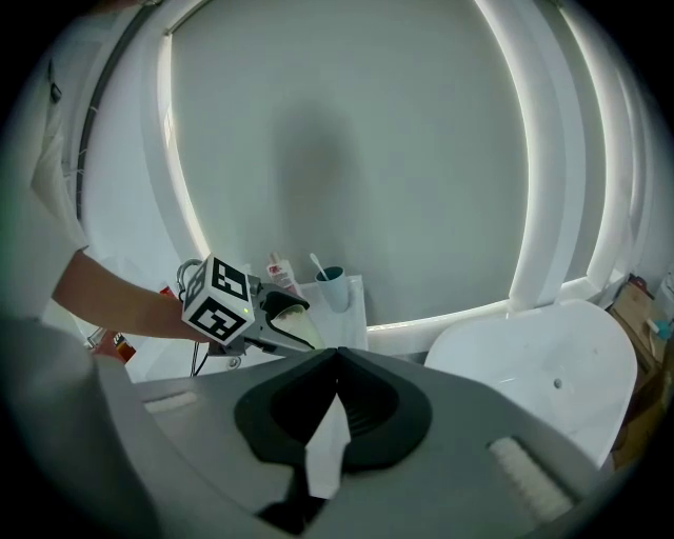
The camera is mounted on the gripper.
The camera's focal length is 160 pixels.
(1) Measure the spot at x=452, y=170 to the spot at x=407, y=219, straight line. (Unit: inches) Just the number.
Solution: 9.5
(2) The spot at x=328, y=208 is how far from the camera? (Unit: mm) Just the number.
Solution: 544
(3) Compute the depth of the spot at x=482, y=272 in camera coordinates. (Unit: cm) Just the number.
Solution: 57.8
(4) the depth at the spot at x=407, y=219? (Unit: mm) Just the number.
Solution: 528
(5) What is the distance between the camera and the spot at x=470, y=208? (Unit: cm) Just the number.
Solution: 47.2
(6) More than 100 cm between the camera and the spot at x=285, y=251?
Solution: no
